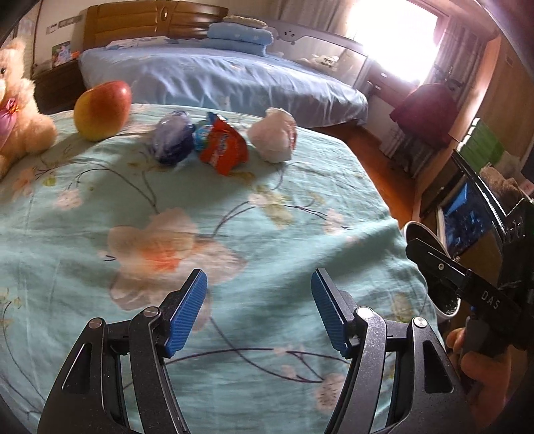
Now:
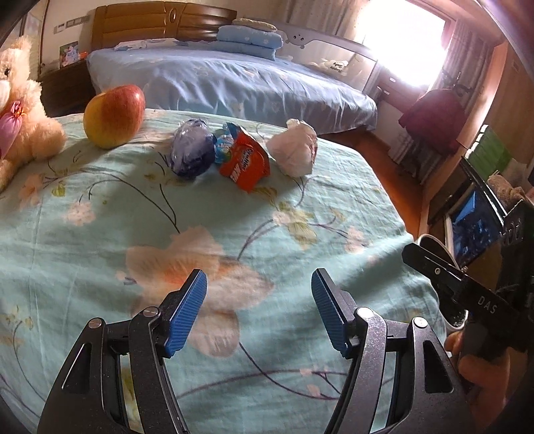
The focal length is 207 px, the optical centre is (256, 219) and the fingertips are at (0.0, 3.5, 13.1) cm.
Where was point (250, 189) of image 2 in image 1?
[228, 173]
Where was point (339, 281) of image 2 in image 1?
[315, 259]
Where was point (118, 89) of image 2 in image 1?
[106, 84]
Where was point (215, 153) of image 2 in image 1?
[194, 140]
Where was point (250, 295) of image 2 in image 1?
[222, 271]
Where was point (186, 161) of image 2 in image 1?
[167, 148]
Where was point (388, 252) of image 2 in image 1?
[370, 234]
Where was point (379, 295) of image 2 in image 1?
[360, 276]
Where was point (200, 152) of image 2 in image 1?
[179, 139]
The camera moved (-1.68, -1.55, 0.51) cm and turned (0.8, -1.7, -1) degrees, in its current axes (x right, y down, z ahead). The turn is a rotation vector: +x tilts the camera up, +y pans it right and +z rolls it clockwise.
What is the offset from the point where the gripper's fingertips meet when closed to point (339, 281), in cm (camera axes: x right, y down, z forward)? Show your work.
Match in image 1: (315, 259)
Lens distortion: too large to triangulate
Depth by eye ≈ 16.2 cm
Right of the camera ≈ 7.1 cm
Down from the camera ≈ 5.3 cm
Offset = (right, down, depth) − fingertips = (7.1, 5.3, 16.2) − (0.0, 3.5, 13.1) = (7.1, 1.8, 3.1) cm
Is that point where the fingertips would close? no
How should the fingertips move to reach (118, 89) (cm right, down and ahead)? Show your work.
Match in image 1: (106, 84)
Lens distortion: too large to triangulate
Depth by eye ≈ 17.5 cm
Right of the camera ≈ -17.2 cm
Down from the camera ≈ -16.2 cm
Offset = (right, down, depth) − fingertips = (-17.2, -16.2, 17.5) − (0.0, 3.5, 13.1) = (-17.2, -19.7, 4.4) cm
Is that point where the fingertips would close? no
